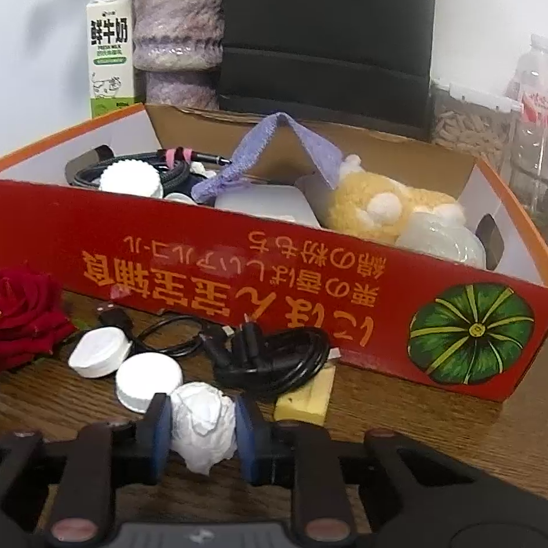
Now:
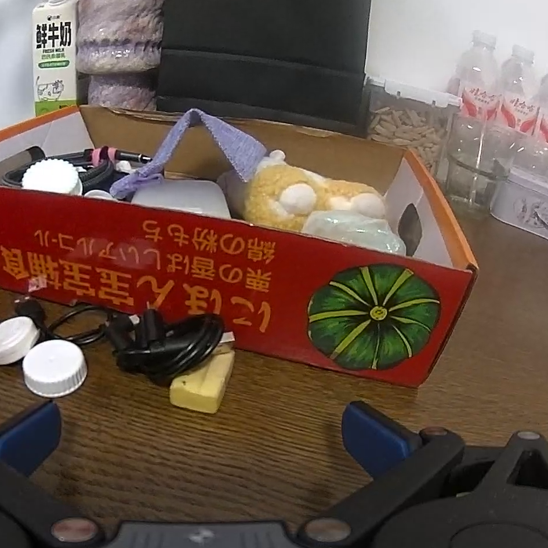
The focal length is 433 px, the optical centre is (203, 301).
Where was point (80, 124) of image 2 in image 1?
[147, 123]
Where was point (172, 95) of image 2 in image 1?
[234, 94]
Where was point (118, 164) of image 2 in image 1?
[192, 166]
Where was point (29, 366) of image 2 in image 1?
[122, 380]
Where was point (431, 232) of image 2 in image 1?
[514, 246]
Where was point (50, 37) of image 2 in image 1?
[105, 33]
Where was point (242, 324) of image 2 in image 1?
[343, 338]
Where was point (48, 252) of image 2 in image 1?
[138, 259]
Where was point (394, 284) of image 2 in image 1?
[495, 302]
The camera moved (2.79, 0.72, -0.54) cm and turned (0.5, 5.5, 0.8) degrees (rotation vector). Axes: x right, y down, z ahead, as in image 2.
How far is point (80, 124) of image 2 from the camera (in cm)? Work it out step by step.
In image 1: (147, 123)
Lens distortion: too large to triangulate
Depth by eye ≈ 40.4 cm
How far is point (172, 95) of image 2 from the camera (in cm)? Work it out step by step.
In image 1: (234, 94)
Lens distortion: too large to triangulate
Depth by eye ≈ 50.9 cm
